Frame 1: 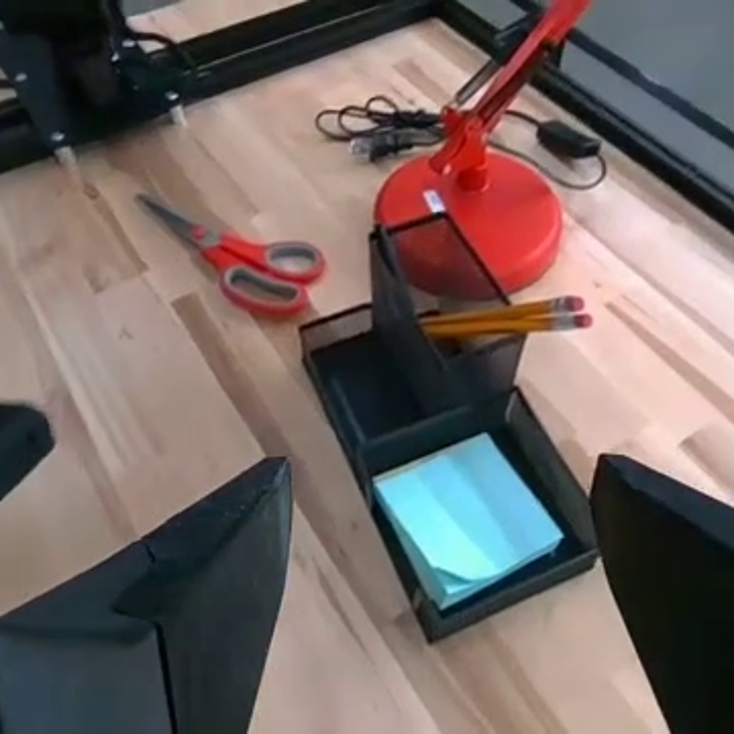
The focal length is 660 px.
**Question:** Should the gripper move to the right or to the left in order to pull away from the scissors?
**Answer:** right

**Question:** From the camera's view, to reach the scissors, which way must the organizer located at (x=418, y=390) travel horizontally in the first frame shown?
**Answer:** left

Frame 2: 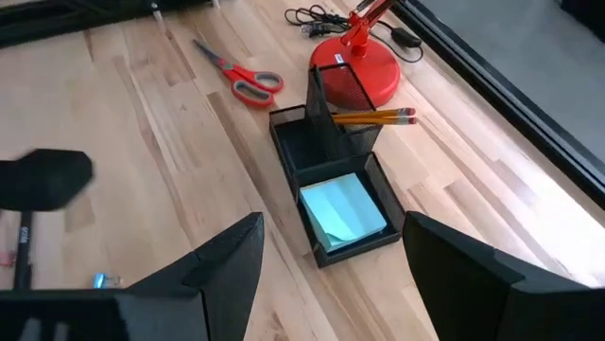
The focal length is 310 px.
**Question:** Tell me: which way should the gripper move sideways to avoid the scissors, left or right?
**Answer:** right

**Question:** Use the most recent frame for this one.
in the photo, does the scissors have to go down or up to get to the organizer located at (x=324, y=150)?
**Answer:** down

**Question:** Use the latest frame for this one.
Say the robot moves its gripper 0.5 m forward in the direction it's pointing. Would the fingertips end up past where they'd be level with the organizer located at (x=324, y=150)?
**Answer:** yes

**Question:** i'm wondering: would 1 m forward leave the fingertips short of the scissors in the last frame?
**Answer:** no

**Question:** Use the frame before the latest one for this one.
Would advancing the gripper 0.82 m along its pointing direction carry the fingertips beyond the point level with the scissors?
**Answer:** yes

